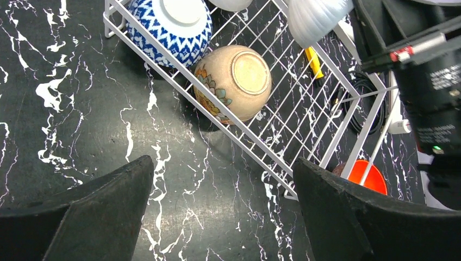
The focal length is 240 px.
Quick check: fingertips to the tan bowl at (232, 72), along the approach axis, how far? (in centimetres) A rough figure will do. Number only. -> 16
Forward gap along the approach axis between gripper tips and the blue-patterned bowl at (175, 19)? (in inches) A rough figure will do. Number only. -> 8
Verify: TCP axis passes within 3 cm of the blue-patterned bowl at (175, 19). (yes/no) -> No
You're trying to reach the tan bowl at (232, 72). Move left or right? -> right
